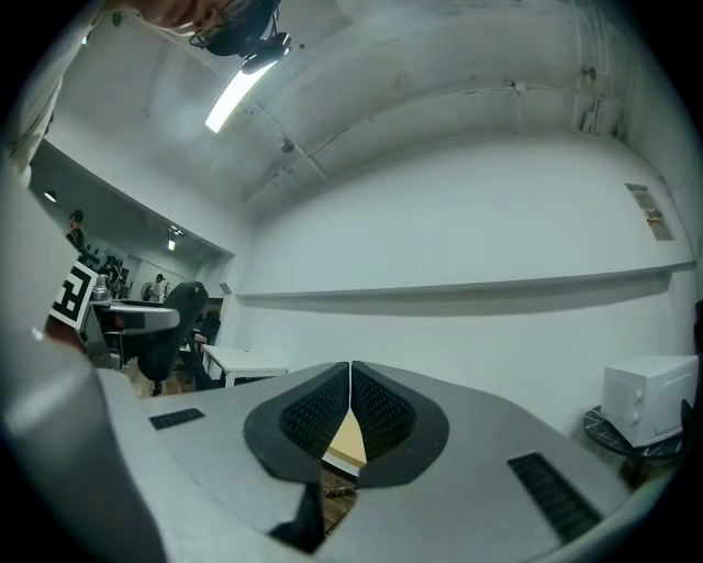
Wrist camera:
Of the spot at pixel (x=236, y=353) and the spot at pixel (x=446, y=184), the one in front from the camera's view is the spot at pixel (x=446, y=184).
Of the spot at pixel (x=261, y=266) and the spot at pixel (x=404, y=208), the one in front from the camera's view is the spot at pixel (x=404, y=208).
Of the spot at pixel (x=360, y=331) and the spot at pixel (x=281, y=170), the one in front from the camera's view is the spot at pixel (x=360, y=331).
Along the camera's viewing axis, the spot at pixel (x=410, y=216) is 3.8 feet out.
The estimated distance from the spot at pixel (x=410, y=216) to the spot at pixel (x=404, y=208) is 0.3 feet.
